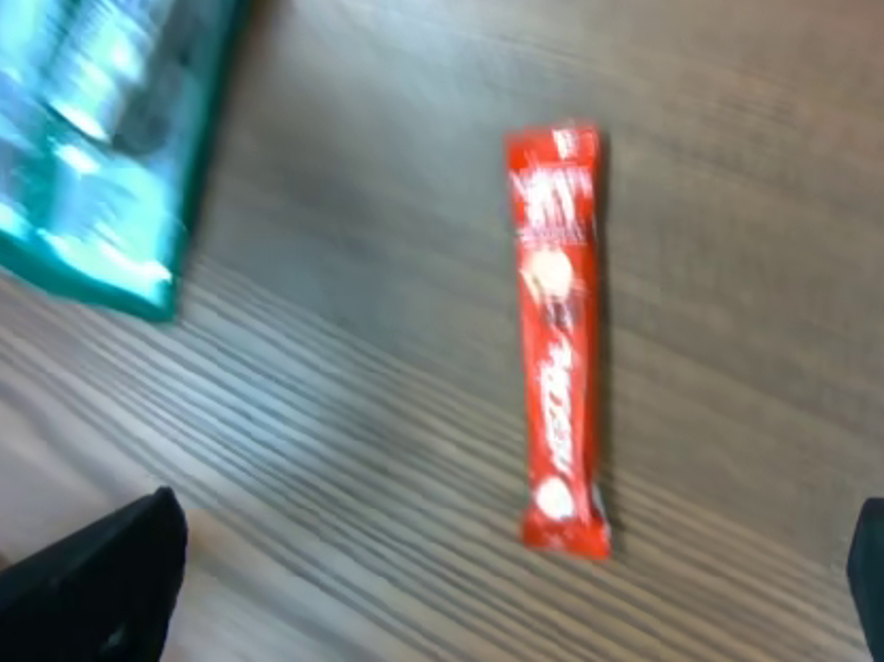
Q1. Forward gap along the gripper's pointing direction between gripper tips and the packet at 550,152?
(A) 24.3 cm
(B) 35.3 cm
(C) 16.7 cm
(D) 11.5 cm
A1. C

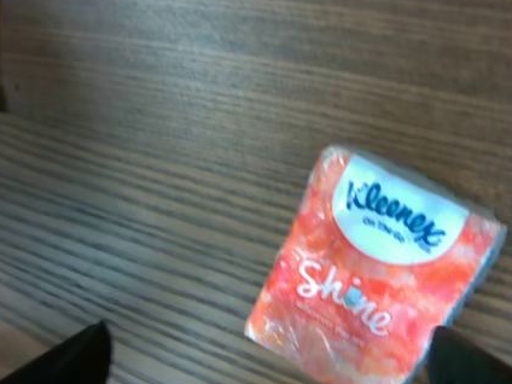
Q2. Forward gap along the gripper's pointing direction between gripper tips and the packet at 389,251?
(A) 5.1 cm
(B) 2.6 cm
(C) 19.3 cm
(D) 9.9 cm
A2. B

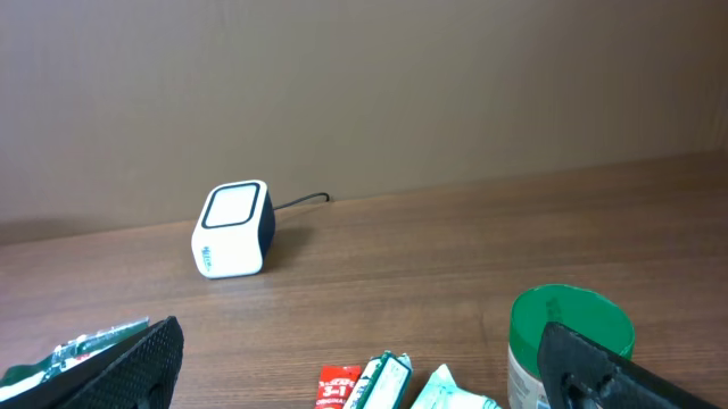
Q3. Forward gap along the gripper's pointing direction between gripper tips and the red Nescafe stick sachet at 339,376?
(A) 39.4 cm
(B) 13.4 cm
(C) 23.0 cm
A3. B

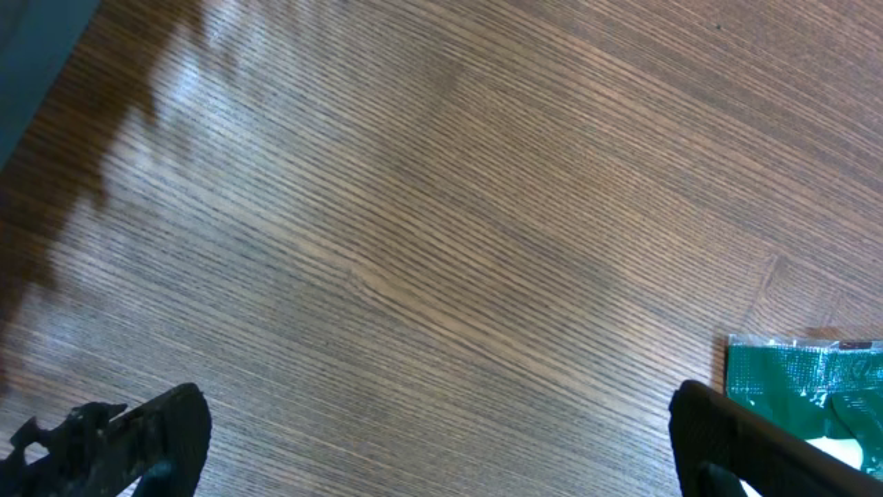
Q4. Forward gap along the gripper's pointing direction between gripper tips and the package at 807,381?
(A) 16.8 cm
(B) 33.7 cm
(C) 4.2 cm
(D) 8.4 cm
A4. D

